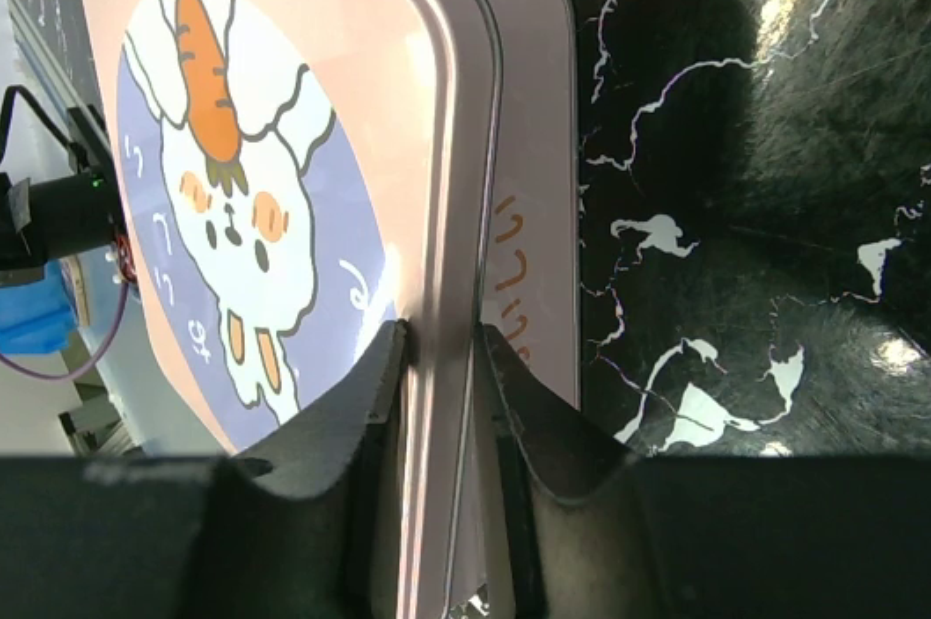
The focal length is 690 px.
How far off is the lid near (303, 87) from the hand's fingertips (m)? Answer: 0.063
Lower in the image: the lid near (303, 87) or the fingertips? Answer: the fingertips
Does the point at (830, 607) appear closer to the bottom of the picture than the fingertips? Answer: yes
